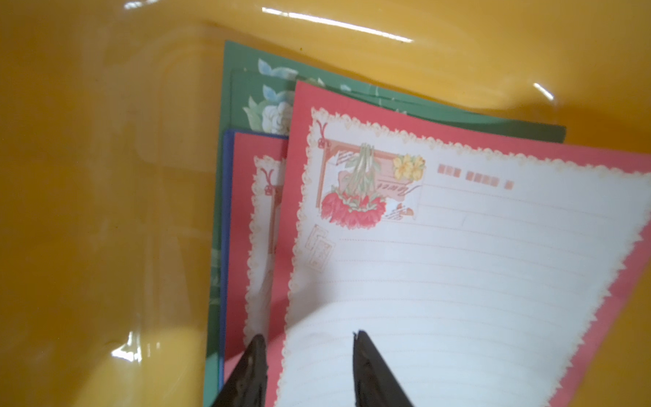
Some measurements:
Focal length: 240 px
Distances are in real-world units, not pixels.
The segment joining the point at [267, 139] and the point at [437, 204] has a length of 7.7 cm.
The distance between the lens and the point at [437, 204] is 11.1 cm.
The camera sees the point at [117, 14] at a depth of 6.8 cm.
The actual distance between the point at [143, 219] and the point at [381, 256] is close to 9.5 cm.
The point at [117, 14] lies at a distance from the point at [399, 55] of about 9.4 cm.
